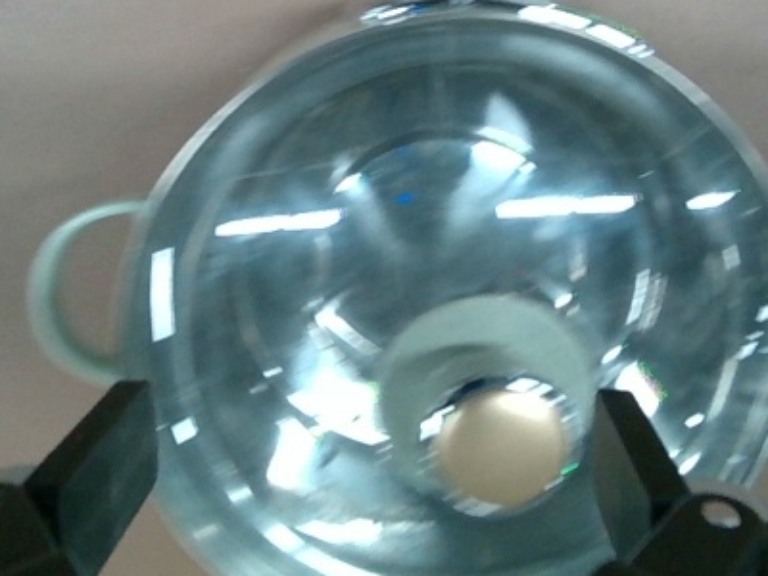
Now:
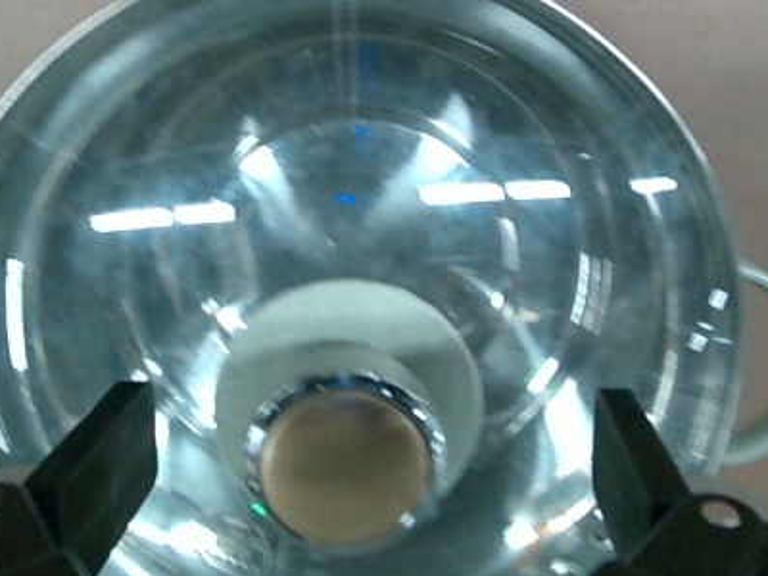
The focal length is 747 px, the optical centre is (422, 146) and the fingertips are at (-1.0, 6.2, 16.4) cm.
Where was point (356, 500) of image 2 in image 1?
[511, 472]
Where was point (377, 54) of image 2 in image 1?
[465, 87]
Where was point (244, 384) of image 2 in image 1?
[411, 378]
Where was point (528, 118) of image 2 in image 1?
[595, 141]
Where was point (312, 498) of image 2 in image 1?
[477, 470]
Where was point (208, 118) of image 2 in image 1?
[317, 145]
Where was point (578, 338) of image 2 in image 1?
[632, 340]
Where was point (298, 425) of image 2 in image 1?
[470, 412]
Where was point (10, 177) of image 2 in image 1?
[189, 200]
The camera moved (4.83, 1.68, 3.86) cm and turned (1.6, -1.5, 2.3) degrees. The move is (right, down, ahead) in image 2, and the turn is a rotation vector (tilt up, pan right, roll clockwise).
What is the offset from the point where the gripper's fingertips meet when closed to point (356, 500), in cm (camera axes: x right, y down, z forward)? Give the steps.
In image 1: (511, 472)
Lens distortion: small
With the camera's turn undone = (511, 472) rotated by (-1.6, 1.5, -2.3) degrees = (546, 494)
Parallax in x = 546 − 356 = 190 px
Pixels from centre = 546 − 422 = 124 px
Depth = (focal length × move right − pixels from centre × move ahead) ÷ parallax = (747 × 4.83 − 124 × 3.86) ÷ 190 = (3608.01 − 478.64) ÷ 190 = 3129.37 ÷ 190 = 16.5 cm
Right of the camera = (x − centre x) × depth ÷ focal length = (356 − 422) × 16.5 ÷ 747 = -1.5 cm
Down from the camera = (y − centre y) × depth ÷ focal length = (500 − 146) × 16.5 ÷ 747 = 7.8 cm
Offset = (right, down, depth) − fingertips = (-1.5, 7.8, 16.5) − (-1.0, 6.2, 16.4) = (-0.5, 1.6, 0.1) cm
Is that point where the fingertips would close? maybe
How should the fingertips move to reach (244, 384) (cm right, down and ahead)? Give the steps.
In image 1: (411, 378)
Lens distortion: small
With the camera's turn undone = (411, 378) rotated by (-1.6, 1.5, -2.3) degrees = (440, 401)
Parallax in x = 440 − 244 = 196 px
Pixels from centre = 440 − 422 = 18 px
Depth = (focal length × move right − pixels from centre × move ahead) ÷ parallax = (747 × 4.83 − 18 × 3.86) ÷ 196 = (3608.01 − 69.48) ÷ 196 = 3538.53 ÷ 196 = 18.1 cm
Right of the camera = (x − centre x) × depth ÷ focal length = (244 − 422) × 18.1 ÷ 747 = -4.3 cm
Down from the camera = (y − centre y) × depth ÷ focal length = (384 − 146) × 18.1 ÷ 747 = 5.8 cm
Offset = (right, down, depth) − fingertips = (-4.3, 5.8, 18.1) − (-1.0, 6.2, 16.4) = (-3.3, -0.4, 1.7) cm
Is that point where the fingertips would close? no
